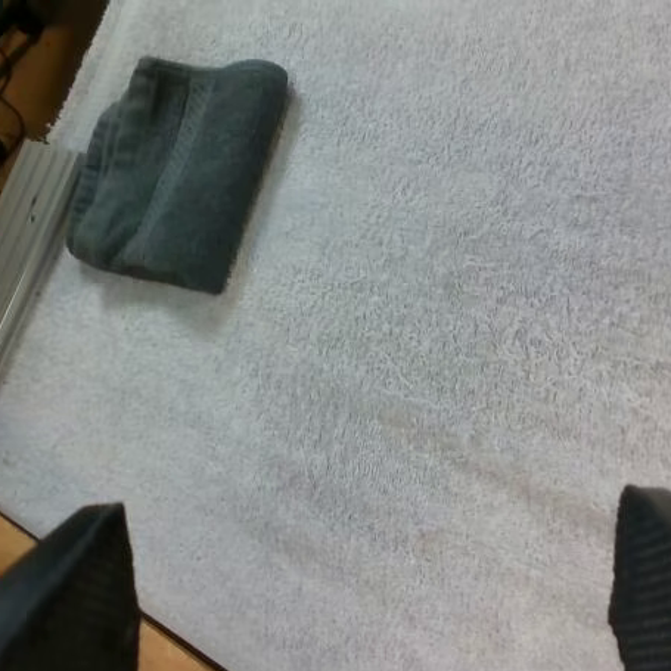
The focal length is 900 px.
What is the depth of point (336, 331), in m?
0.499
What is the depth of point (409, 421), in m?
0.454
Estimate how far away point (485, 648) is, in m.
0.397
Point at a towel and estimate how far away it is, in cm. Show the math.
Location: (177, 155)
Endpoints: (137, 276), (205, 70)
Apparent span = √((205 − 137)² + (276 − 70)²) = 217 px
Real span ≈ 14.3 cm
Depth = focal length × real span / apparent span = 900 × 14.3 / 217 = 59.3 cm
